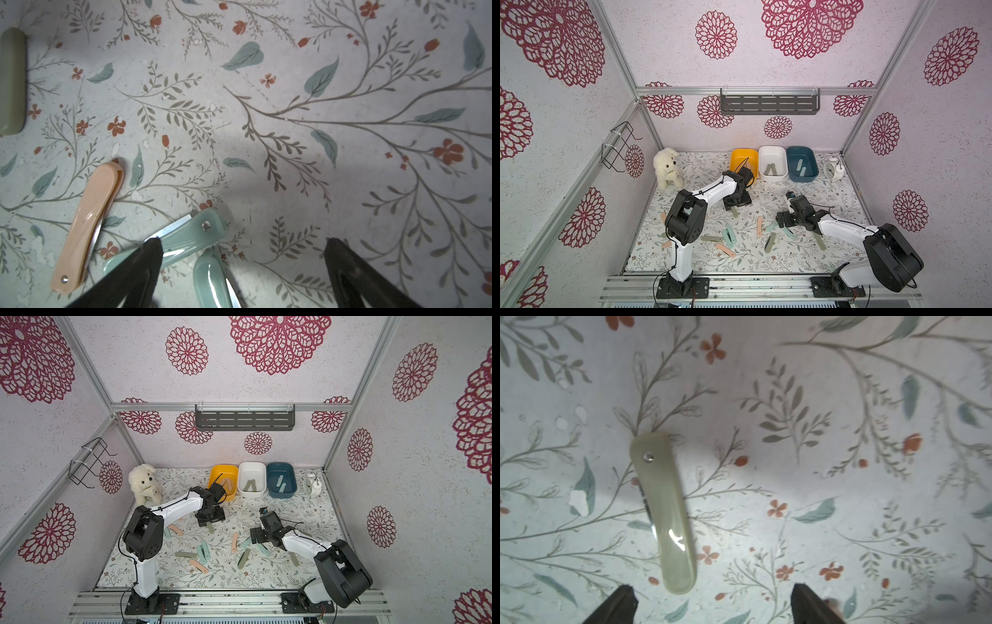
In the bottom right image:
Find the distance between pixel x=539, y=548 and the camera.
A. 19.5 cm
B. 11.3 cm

B

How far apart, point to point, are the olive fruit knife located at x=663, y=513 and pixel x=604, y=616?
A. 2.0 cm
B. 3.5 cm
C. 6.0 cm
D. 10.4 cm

C

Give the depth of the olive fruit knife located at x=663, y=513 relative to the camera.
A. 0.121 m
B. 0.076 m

A

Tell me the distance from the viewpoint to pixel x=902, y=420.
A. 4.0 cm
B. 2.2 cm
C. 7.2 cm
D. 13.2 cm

D

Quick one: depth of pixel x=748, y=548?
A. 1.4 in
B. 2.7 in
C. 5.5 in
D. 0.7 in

C

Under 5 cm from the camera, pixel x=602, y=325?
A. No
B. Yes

A

